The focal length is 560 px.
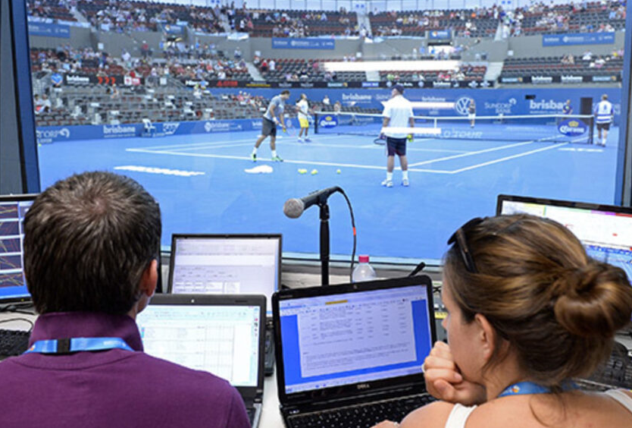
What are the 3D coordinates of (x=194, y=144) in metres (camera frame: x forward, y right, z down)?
(4.22, -0.92, -0.52)

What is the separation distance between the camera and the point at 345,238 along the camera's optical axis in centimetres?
357

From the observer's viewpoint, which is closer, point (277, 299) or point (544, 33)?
point (277, 299)

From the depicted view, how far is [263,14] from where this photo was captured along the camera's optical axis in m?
3.44

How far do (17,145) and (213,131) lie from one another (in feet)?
4.66

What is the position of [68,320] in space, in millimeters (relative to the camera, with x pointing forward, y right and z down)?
(796, -352, 151)

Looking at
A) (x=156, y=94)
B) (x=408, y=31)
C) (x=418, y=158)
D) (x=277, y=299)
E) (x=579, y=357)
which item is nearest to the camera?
(x=579, y=357)

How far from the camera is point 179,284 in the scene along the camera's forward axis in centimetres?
211

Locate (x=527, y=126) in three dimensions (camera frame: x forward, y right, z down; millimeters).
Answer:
(3686, 1380, -573)

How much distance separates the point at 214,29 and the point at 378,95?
3.72ft

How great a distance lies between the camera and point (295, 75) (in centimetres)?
356

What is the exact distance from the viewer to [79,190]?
33.5 inches

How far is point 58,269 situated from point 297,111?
302 centimetres

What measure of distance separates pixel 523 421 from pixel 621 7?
2180mm

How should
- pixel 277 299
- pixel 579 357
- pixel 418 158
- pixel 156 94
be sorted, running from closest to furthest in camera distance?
pixel 579 357 < pixel 277 299 < pixel 156 94 < pixel 418 158

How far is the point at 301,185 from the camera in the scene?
4.16 meters

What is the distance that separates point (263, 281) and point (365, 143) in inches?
101

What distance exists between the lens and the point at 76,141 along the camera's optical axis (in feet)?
12.5

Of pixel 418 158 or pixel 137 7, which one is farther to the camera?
pixel 418 158

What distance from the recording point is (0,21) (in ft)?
8.88

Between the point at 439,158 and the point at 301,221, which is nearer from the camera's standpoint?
the point at 301,221

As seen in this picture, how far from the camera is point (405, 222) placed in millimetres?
4252

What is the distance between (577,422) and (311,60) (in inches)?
120
